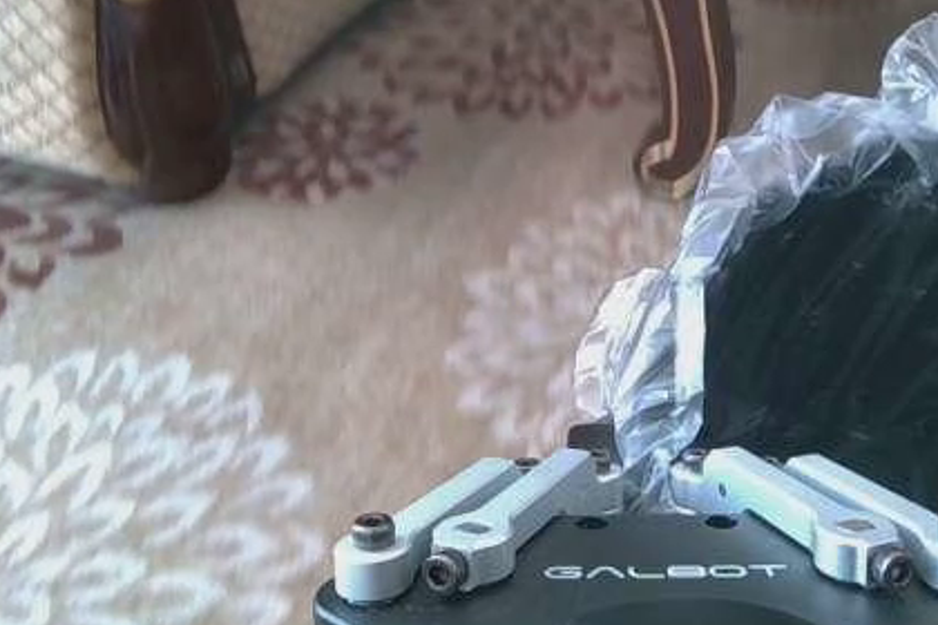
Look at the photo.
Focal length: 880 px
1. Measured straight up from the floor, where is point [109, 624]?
It's 0.0 cm up.
